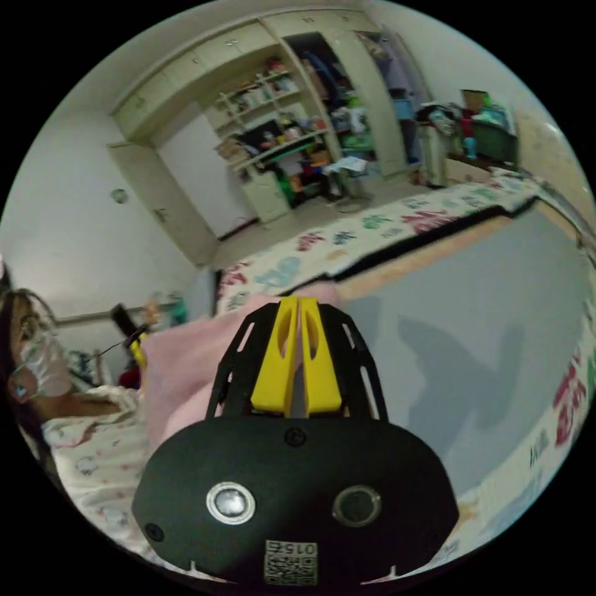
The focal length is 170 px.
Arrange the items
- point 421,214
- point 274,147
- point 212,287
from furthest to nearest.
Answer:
point 274,147 → point 212,287 → point 421,214

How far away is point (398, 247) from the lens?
49.4 centimetres

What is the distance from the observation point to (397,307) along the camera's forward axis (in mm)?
381

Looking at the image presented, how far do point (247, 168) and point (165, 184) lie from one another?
4.920 feet

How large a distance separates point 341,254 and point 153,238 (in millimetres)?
2438

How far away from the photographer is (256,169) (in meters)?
2.07

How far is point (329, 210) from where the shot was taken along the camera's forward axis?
7.537 feet

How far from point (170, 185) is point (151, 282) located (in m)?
1.95

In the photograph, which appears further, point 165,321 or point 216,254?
point 216,254

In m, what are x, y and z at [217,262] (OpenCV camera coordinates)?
(-1.382, -0.672, 2.767)

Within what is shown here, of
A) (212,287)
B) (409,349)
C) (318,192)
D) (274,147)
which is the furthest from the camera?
(318,192)

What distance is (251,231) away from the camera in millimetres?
3012

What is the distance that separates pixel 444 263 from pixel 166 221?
307.4 centimetres

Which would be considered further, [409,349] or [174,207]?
[174,207]

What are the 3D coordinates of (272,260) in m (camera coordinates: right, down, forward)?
(-0.116, -0.188, 0.781)

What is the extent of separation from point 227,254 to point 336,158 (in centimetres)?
234.3

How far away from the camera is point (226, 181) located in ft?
8.25

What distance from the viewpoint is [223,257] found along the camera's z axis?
274.4 centimetres

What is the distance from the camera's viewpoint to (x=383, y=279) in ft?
1.48

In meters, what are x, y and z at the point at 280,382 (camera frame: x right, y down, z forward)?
(-0.007, 0.033, 0.067)

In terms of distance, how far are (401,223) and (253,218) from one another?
311.3 cm

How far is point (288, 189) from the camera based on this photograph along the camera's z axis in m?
2.44
